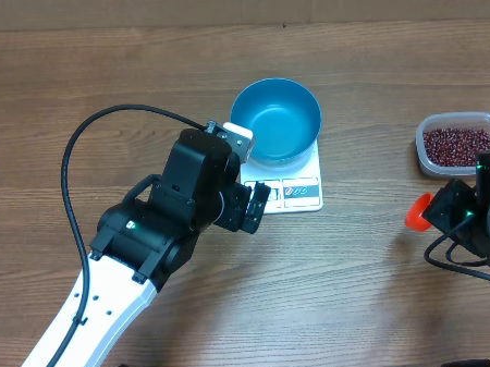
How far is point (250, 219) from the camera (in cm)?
65.3
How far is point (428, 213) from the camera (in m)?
0.65
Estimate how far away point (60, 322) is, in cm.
43.0
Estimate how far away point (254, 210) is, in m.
0.65
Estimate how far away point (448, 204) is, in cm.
64.5
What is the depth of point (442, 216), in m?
0.65
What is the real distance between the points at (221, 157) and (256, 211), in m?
0.15
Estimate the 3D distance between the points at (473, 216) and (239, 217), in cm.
28.6
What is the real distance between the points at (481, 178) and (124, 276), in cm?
39.3
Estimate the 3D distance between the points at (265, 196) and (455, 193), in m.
0.25
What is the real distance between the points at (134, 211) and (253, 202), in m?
0.20
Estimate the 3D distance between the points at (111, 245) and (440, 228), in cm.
41.6
